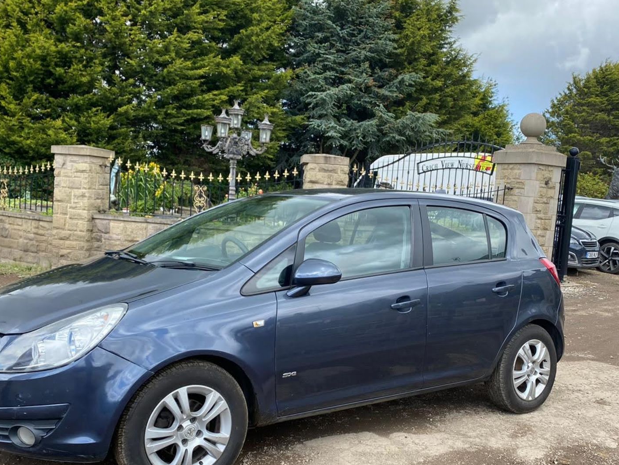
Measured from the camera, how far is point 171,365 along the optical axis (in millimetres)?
3111

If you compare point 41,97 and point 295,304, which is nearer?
point 295,304

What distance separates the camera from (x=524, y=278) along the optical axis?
4.59m

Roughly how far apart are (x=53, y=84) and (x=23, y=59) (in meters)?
1.23

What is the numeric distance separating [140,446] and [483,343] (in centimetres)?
241

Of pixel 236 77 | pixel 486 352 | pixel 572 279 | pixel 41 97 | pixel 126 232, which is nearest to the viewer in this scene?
pixel 486 352

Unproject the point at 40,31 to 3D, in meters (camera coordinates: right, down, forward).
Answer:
(-8.15, -6.08, 19.43)

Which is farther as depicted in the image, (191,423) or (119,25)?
(119,25)

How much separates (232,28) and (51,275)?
2071cm

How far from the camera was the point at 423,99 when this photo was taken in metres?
25.6

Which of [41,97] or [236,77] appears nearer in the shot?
[41,97]

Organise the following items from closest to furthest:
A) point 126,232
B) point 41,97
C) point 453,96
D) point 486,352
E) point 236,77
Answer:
1. point 486,352
2. point 126,232
3. point 41,97
4. point 236,77
5. point 453,96

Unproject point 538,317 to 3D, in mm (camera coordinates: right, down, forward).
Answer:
(1679, 620, 4627)

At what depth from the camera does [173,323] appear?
3.14 m

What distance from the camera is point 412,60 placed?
2586 centimetres

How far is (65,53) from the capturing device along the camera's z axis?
19.0m

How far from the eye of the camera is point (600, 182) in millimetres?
35988

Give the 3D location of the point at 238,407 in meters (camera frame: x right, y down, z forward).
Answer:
(-0.37, 0.91, 3.29)

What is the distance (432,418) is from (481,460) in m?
0.71

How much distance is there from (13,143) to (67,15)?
13.6 ft

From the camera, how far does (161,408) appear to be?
10.1 ft

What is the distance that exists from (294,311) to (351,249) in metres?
0.65

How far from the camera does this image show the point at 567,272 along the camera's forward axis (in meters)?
13.5
